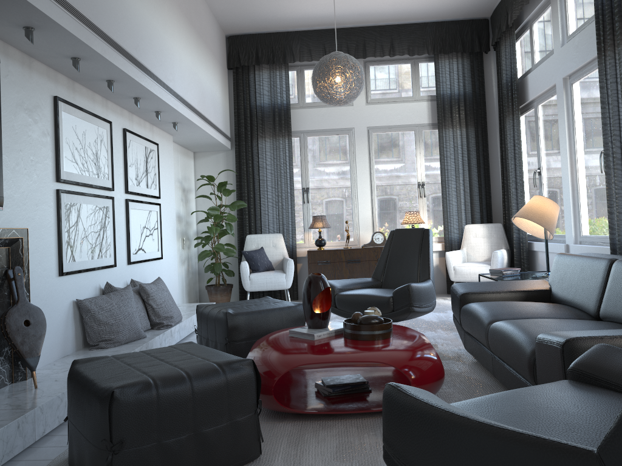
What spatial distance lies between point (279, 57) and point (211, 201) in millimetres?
1949

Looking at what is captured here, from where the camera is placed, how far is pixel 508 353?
239cm

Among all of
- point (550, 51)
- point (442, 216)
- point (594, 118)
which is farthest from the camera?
point (442, 216)

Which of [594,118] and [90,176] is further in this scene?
[594,118]

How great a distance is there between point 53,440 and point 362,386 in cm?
143

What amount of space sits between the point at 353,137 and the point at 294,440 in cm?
491

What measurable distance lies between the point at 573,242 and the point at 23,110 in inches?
171

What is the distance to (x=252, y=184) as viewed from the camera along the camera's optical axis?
6591 mm

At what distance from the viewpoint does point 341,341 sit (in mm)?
2560

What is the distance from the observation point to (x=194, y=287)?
6.50m

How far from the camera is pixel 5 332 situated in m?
2.51

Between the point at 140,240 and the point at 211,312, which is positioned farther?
the point at 140,240

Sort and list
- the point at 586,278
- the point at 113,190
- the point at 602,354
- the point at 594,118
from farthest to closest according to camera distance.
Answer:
the point at 594,118 → the point at 113,190 → the point at 586,278 → the point at 602,354

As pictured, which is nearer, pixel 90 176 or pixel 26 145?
pixel 26 145

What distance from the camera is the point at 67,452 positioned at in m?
2.13

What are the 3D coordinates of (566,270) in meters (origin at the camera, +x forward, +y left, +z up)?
(3.20, -1.52, -0.35)

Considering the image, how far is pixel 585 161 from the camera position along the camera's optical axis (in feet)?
14.9

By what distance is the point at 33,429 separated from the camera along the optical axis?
2.22m

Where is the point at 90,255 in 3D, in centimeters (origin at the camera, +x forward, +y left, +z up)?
(359, 147, -29)

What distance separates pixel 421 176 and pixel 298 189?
1.52 meters

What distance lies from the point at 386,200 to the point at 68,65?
424 centimetres

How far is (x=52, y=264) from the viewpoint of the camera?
10.3 feet

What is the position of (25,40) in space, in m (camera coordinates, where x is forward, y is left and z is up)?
(2.78, 1.48, 0.88)
